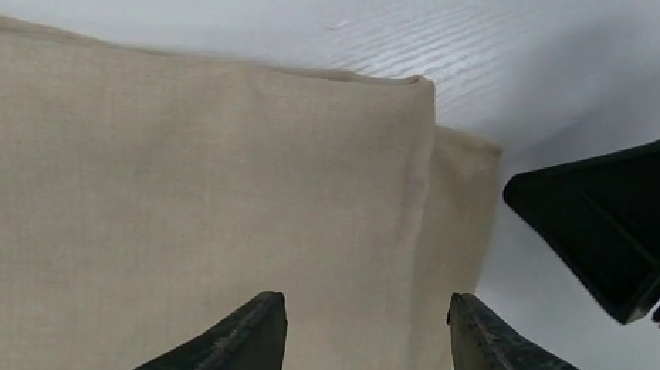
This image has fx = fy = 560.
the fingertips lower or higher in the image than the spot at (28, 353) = higher
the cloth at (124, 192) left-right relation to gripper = left
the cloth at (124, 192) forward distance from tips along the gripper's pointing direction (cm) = 8.7
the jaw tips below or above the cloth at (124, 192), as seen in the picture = below
